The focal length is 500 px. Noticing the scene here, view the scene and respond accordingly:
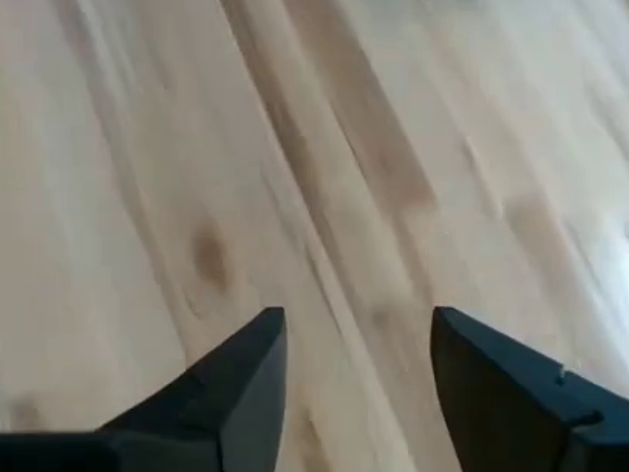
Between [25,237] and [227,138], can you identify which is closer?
[25,237]

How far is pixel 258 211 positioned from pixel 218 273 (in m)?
0.045

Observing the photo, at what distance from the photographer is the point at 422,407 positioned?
11.09 inches

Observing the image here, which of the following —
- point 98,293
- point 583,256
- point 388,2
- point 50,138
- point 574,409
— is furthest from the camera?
point 388,2

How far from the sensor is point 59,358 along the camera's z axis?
0.800 feet

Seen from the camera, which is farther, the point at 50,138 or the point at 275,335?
the point at 50,138

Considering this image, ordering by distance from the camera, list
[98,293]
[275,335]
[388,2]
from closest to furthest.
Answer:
[275,335], [98,293], [388,2]

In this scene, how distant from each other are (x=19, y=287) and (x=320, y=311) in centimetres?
15.7

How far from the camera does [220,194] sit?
0.967 ft

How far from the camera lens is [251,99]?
322mm

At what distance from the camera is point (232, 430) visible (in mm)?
62

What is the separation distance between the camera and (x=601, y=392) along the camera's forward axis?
2.67 inches

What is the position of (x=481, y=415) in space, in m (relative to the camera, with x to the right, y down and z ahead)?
(0.027, 0.029, 0.080)

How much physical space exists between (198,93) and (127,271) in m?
0.121

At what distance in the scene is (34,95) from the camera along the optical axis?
28.6 cm

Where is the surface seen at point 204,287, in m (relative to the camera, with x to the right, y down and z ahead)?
(-0.060, 0.028, 0.274)

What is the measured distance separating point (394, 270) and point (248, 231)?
0.092 m

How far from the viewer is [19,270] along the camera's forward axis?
25.3cm

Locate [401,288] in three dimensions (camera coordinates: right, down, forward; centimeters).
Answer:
(5.3, 3.2, 30.3)

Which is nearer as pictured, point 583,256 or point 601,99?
point 583,256

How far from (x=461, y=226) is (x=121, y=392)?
0.739 ft

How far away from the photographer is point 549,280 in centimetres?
33.3

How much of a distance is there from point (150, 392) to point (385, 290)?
142 mm
